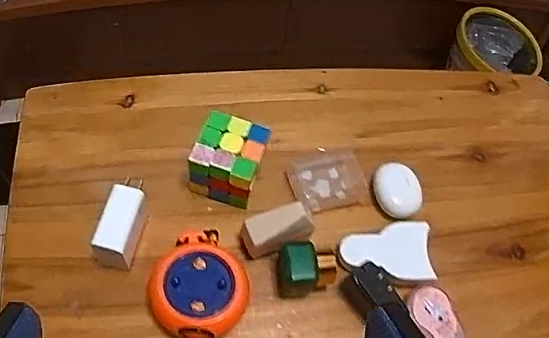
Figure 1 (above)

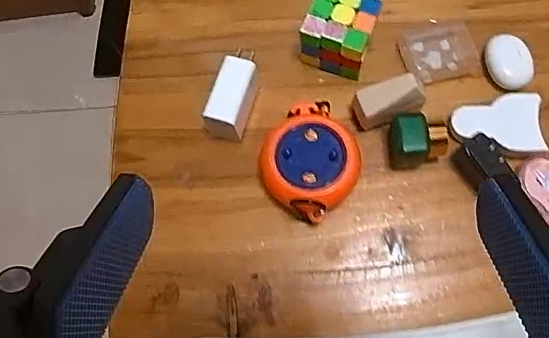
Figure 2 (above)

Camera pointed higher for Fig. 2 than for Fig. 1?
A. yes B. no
B
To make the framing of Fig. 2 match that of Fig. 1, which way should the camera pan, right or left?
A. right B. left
A
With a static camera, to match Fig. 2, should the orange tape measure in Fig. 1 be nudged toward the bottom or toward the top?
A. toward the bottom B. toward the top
B
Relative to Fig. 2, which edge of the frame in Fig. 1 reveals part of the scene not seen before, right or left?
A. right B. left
A
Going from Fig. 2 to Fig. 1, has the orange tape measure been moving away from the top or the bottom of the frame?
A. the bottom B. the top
B
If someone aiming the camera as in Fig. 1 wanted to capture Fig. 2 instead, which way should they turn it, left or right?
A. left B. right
A
